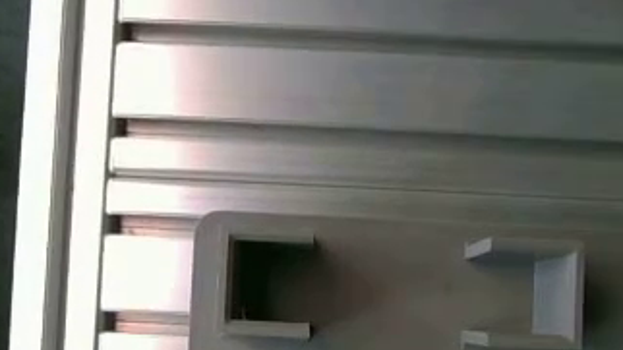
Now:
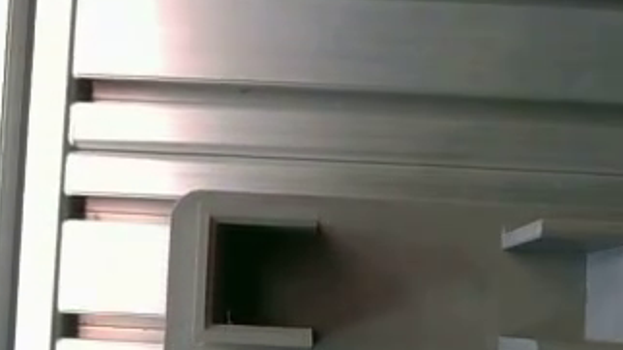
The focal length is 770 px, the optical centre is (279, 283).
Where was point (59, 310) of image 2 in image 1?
[101, 308]
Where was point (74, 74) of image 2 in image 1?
[113, 114]
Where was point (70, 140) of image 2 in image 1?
[110, 168]
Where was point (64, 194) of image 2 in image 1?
[106, 213]
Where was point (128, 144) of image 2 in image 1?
[158, 171]
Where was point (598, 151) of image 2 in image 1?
[545, 178]
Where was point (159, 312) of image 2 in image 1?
[185, 310]
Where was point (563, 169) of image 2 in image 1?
[516, 192]
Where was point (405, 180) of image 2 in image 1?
[386, 202]
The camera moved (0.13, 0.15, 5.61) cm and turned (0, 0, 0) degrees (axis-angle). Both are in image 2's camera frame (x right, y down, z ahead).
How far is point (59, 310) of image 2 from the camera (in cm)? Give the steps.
Same point in image 1: (101, 308)
Lens distortion: small
Without the rotation = (101, 308) rotated by (0, 0, 0) degrees = (101, 308)
Shift in x = 101 - 59 = 42 px
Pixels from centre = 101 - 279 = -178 px
Depth = (focal length * move right - pixels from centre * move ahead) / shift = (770 * 0.13 - (-178) * 5.61) / 42 = (100.1 - (-998.58)) / 42 = 1098.68 / 42 = 26.2 cm
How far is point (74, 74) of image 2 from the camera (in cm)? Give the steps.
Same point in image 1: (113, 114)
Lens distortion: small
Without the rotation = (113, 114) rotated by (0, 0, 0) degrees = (113, 114)
Shift in y = 114 - 74 = 40 px
Pixels from centre = 114 - 283 = -169 px
Depth = (focal length * move down - pixels from centre * move ahead) / shift = (770 * 0.15 - (-169) * 5.61) / 40 = (115.5 - (-948.09)) / 40 = 1063.59 / 40 = 26.6 cm
